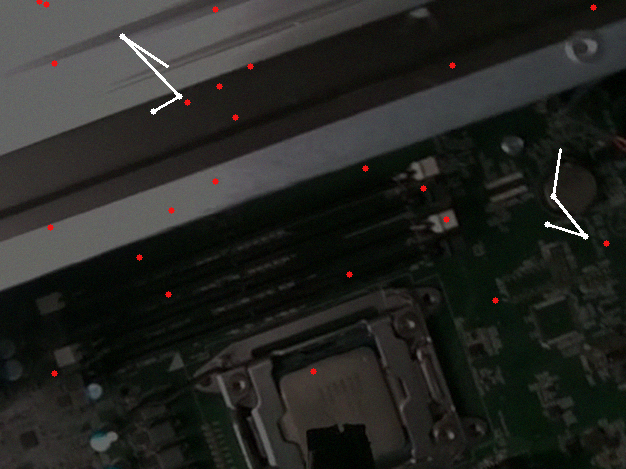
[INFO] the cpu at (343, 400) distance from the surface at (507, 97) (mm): 168
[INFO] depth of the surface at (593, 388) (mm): 243
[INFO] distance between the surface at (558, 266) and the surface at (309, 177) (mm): 184
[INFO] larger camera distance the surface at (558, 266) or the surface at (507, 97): surface at (558, 266)
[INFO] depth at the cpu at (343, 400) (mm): 231
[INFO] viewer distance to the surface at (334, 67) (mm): 85
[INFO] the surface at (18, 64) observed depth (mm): 253
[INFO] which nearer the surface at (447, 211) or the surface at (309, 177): surface at (309, 177)
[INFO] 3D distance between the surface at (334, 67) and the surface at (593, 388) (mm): 211
